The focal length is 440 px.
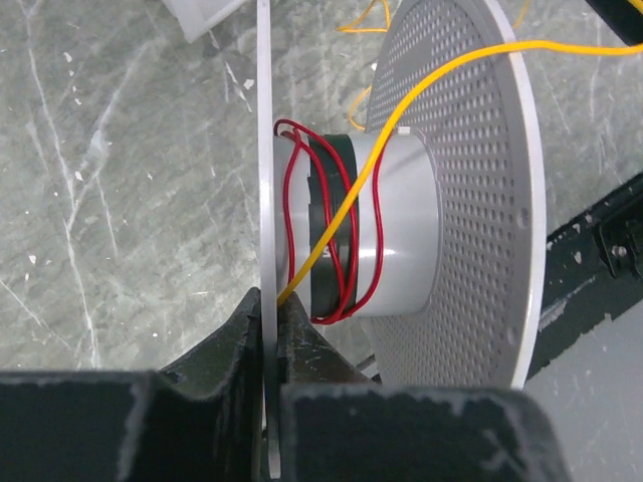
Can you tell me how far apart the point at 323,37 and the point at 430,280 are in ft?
0.879

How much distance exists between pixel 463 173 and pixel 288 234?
0.060 metres

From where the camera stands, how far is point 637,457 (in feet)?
1.722

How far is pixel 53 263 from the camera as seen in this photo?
11.75 inches

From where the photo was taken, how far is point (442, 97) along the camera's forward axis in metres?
0.153

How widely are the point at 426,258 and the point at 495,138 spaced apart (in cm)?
5.3

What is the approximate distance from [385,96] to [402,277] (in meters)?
0.091

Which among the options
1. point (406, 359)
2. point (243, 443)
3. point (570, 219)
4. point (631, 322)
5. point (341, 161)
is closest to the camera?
point (243, 443)

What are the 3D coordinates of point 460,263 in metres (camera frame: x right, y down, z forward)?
(0.044, 0.007, 0.142)

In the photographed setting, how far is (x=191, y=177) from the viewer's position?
0.328 metres

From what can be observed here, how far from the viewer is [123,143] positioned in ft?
1.014

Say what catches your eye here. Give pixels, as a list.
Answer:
- red cable (352, 221)
- yellow cable (423, 84)

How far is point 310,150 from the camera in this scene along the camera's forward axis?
0.157 metres

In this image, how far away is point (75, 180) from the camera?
0.300m

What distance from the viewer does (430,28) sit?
0.520 feet

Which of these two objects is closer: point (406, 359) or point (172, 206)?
point (406, 359)

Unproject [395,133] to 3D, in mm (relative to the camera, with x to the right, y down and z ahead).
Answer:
(29, -43, 175)

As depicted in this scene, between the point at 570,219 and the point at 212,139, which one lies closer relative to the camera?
the point at 212,139
